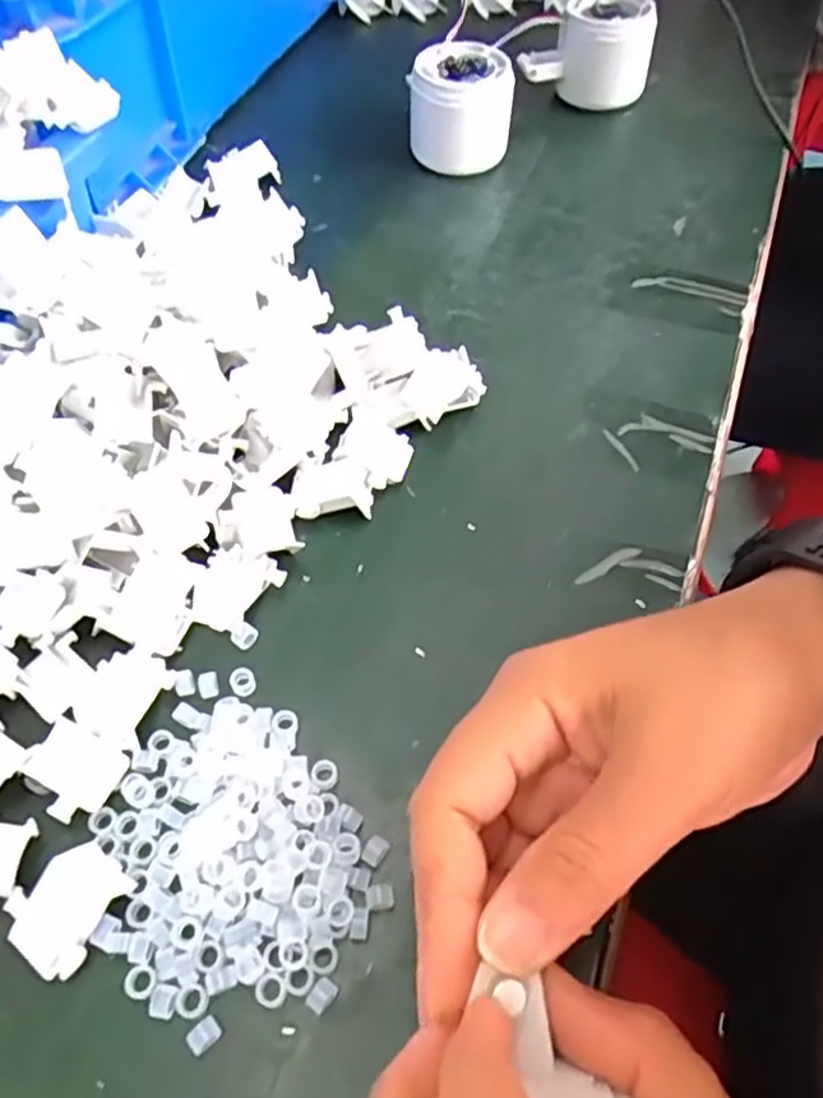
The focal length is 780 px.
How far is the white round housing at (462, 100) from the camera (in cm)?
45.9
